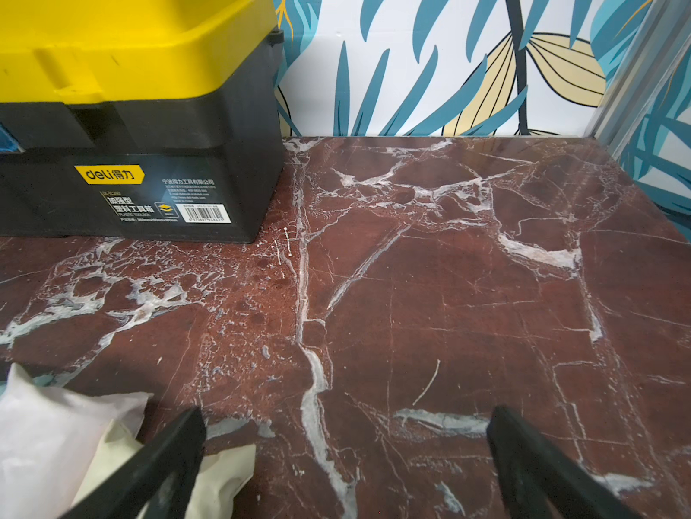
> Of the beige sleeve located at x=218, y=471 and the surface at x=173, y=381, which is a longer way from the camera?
The surface at x=173, y=381
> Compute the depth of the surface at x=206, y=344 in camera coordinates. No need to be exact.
21 cm
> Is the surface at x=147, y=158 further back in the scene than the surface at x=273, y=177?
No
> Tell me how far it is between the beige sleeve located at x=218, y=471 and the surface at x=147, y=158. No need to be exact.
20 cm
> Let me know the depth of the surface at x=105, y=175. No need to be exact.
22 cm
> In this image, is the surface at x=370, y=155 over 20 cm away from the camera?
Yes
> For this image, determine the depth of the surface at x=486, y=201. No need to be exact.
30 cm
